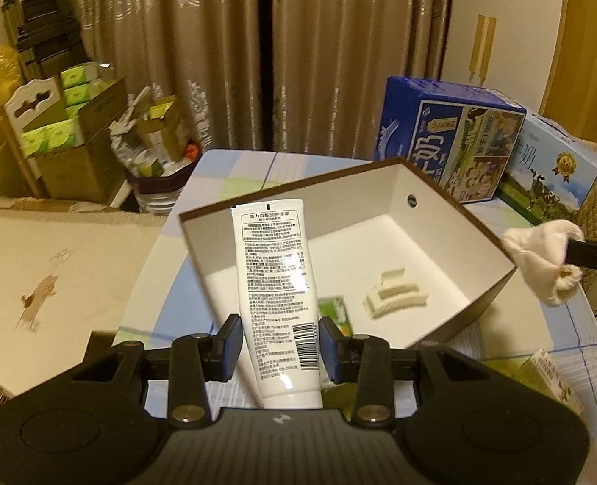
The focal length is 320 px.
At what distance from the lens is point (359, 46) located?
1232 millimetres

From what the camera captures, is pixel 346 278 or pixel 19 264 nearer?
pixel 346 278

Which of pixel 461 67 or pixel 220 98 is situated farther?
pixel 220 98

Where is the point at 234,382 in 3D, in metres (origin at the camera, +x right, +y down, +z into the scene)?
(-0.070, 0.156, 0.323)

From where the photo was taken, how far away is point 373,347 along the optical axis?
94 millimetres

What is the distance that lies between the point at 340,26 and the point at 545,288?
1366mm

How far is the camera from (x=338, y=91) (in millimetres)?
1360

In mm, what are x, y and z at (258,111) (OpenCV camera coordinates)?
(-191, -638, 1437)

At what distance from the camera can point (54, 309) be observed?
2.121 ft

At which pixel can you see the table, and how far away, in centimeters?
(522, 354), 34.9 centimeters

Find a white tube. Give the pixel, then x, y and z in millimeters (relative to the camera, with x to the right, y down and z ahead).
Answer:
(277,282), at (-11, 20, 161)

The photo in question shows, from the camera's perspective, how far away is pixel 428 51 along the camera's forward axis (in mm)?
1137

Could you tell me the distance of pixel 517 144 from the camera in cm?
52.4

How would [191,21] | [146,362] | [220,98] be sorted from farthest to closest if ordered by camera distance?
[220,98]
[191,21]
[146,362]

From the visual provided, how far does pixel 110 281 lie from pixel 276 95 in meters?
1.127

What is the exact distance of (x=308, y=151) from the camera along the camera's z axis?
63.70 inches

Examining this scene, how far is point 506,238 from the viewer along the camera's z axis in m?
0.224

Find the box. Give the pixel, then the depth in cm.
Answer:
[437, 214], 43.3 cm

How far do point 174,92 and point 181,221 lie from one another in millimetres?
1475

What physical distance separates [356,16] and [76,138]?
4.014 ft
